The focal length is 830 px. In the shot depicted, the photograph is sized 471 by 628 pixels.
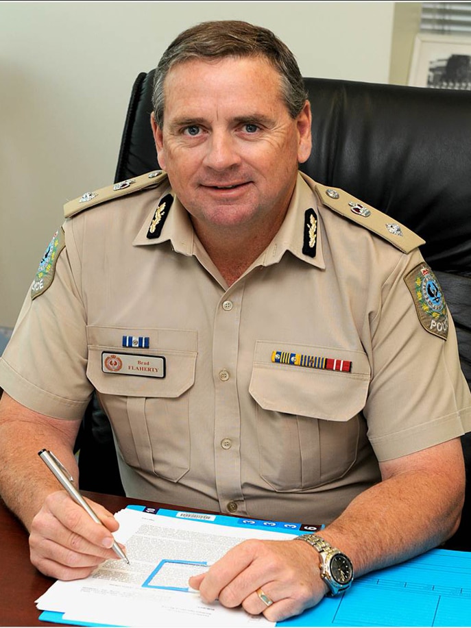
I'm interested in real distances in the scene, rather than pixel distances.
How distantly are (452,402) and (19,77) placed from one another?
1.94 meters

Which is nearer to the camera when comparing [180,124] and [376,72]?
[180,124]

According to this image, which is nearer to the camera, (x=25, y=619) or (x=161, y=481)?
(x=25, y=619)

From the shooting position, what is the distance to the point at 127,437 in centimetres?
151

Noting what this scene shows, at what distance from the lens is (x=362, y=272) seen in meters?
1.41

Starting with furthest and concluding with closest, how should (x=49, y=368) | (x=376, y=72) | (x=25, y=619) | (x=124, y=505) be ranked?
(x=376, y=72) → (x=49, y=368) → (x=124, y=505) → (x=25, y=619)

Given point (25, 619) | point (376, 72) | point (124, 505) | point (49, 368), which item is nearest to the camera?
point (25, 619)

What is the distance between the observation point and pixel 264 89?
1.33 m

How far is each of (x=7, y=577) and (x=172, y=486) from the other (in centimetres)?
48

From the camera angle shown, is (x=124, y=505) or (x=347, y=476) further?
(x=347, y=476)

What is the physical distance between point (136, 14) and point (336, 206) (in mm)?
1384

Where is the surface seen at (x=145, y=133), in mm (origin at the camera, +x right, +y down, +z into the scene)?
(-189, -377, 1721)

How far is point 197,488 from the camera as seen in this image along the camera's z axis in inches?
57.8

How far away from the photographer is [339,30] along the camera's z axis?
8.03 feet

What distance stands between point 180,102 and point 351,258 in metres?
0.39

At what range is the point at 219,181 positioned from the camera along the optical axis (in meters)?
1.33

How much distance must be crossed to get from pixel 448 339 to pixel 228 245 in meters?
0.41

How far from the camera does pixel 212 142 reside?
1.33 metres

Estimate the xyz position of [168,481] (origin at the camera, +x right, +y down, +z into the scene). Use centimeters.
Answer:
(-12, 30, 149)

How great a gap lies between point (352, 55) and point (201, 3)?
1.61ft

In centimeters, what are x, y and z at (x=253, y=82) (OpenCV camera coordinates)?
(3, -37, 132)

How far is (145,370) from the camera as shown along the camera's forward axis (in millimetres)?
1479

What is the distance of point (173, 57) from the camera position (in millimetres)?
1377
